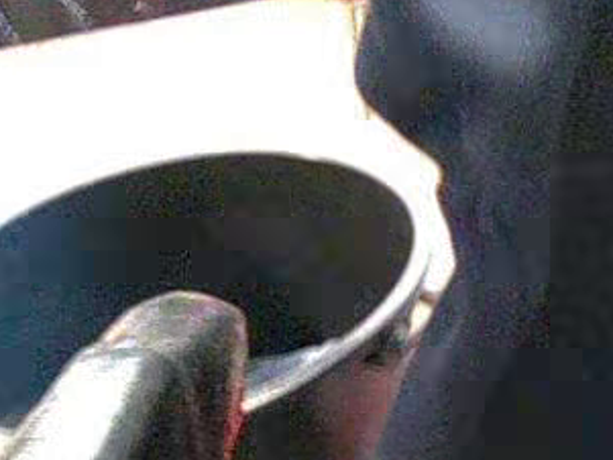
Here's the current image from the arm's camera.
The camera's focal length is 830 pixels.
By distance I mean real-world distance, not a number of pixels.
Tell me the distance between the spot at pixel <165, 438> and the spot at pixel <143, 359>.
8 mm
What is the distance between the spot at pixel <172, 355> and the spot at pixel <131, 318>, measured point to point?
Options: 43 mm | 11 mm | 21 mm
11 mm
camera to the spot at pixel <172, 355> distance pls
Options: 36 mm | 377 mm | 78 mm | 172 mm
78 mm
is the spot at pixel <131, 318> nearer to camera compared to the spot at pixel <406, 302>
Options: No | Yes
Yes
